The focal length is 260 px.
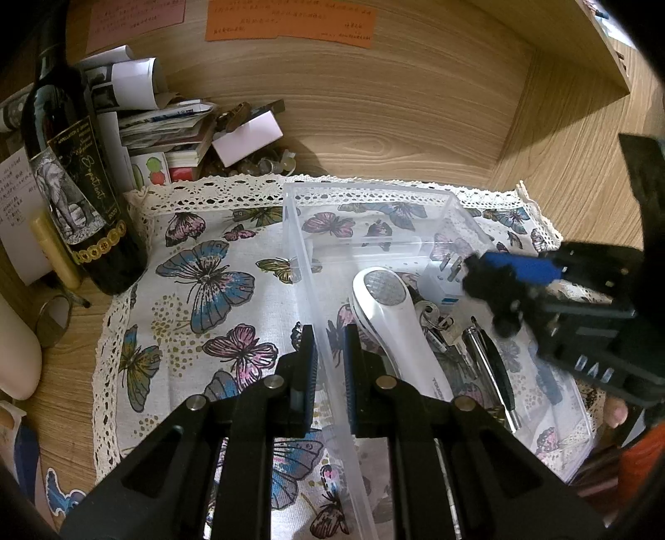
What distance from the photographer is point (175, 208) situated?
0.218 meters

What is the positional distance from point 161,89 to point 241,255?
0.792 ft

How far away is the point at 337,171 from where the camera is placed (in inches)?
14.47

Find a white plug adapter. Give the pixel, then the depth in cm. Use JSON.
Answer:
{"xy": [442, 282], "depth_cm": 20.0}

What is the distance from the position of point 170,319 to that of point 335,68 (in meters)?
0.331

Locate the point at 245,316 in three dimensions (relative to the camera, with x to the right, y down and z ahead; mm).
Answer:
(-66, 36, 183)

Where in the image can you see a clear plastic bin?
[365, 189]

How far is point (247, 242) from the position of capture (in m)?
0.234

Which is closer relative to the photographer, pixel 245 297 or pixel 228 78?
pixel 245 297

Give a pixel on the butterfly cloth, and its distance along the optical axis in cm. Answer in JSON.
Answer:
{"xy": [208, 282], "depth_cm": 19.6}

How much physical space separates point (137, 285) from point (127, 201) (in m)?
0.082

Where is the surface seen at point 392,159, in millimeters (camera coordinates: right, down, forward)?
(95, -173, 374)

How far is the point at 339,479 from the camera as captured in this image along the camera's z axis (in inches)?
4.57

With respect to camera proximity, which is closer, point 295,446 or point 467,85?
point 295,446

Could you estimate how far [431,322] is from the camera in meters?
0.189

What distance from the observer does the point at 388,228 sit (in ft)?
0.761

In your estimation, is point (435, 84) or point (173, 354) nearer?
point (173, 354)

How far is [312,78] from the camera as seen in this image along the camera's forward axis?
25.6 centimetres

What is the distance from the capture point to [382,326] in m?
0.164

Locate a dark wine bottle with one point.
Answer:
[78,199]

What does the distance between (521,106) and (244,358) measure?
569 millimetres
